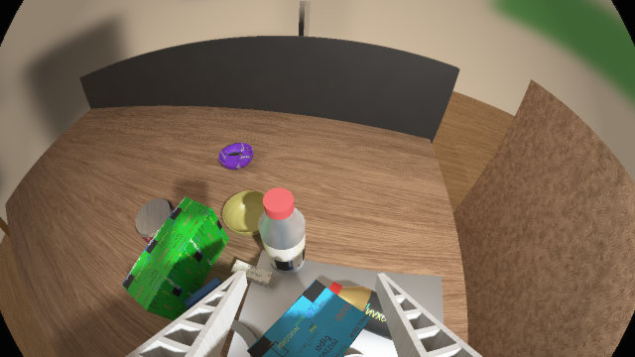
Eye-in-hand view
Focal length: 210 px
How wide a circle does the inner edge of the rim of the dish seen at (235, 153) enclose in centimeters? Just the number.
7

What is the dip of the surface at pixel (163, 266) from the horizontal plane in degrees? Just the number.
0

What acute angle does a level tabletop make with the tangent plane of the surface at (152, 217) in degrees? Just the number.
0

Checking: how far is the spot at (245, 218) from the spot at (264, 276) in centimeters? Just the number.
12

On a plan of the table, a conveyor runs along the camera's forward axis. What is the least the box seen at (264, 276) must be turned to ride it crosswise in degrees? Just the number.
15

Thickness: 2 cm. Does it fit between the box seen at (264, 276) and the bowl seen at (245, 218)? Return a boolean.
True

